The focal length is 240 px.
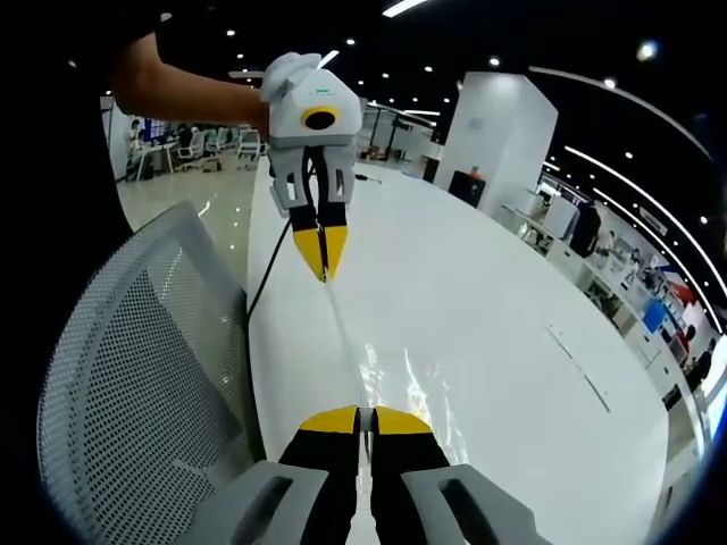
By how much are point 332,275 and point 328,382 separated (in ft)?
0.394

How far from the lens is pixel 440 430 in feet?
0.732

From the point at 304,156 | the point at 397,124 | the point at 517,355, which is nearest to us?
the point at 304,156

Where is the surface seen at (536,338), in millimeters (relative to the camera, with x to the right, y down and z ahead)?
(356, 100, 396)

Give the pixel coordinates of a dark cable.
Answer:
(262,284)

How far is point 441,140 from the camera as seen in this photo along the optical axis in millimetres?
3558

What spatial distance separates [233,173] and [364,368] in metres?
4.692

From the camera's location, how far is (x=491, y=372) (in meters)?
0.305

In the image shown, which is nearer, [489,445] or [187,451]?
[187,451]

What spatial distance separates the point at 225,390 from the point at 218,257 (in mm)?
178

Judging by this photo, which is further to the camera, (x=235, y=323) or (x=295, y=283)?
(x=295, y=283)

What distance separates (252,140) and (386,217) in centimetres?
488.9

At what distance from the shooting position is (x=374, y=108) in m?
4.714

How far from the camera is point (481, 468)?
0.186 meters

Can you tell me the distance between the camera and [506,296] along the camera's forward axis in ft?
1.649

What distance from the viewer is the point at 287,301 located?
1.089 feet

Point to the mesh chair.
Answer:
(125, 386)

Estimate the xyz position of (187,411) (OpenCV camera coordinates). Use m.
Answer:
(-0.148, 0.101, 0.142)

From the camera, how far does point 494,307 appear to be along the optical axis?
0.452m
